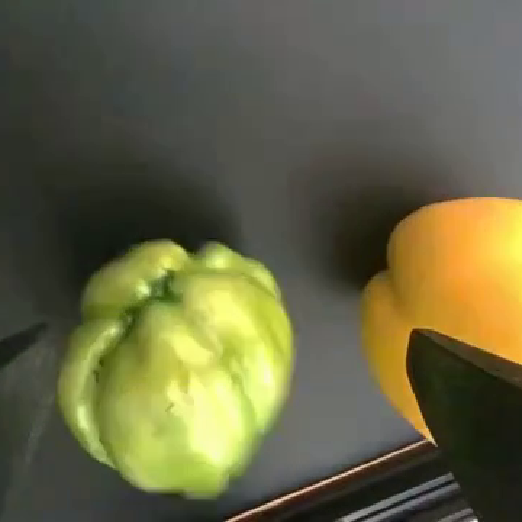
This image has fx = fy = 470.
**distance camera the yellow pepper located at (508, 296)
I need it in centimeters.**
Maybe 12.0 centimeters.

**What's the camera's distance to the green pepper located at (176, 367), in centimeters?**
Maybe 10.7 centimeters.

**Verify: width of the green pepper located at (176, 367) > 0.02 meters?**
yes

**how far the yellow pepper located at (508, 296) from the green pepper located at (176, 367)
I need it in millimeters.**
About 87 millimeters apart.

